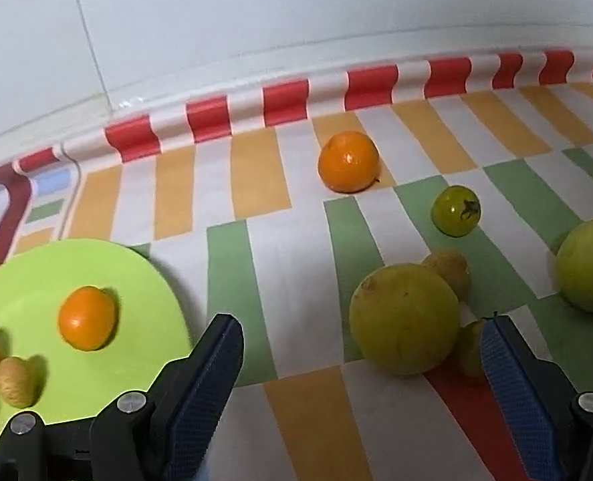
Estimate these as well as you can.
**Measure the surface at (x=345, y=78) to the surface at (x=262, y=437), straight line. [meters] Use a full sentence.**
Between the surface at (x=345, y=78) and the surface at (x=262, y=437), the distance is 0.271 m.

**Is the big yellow-green fruit at pixel (x=404, y=319) less than 0.28 m out from the lens? (yes/no)**
yes

**What is the true 3D distance from the small green tomato at pixel (x=457, y=210) to the green plate at pixel (x=33, y=289)? [meters] Use a full sentence.**
A straight line from the small green tomato at pixel (x=457, y=210) to the green plate at pixel (x=33, y=289) would be 0.274 m long.

**From the camera, how far is the surface at (x=520, y=214)? [meters] Use a full sentence.**
The distance from the camera to the surface at (x=520, y=214) is 0.233 m.

**What's the range from the camera to the surface at (x=134, y=146)? [meters] Use a full sentence.**
By my estimate, the surface at (x=134, y=146) is 0.332 m from the camera.

**Could you estimate how far the small green tomato at pixel (x=457, y=210) is from the camera? [meters] Use a full sentence.**
The scene depth at the small green tomato at pixel (x=457, y=210) is 0.215 m.

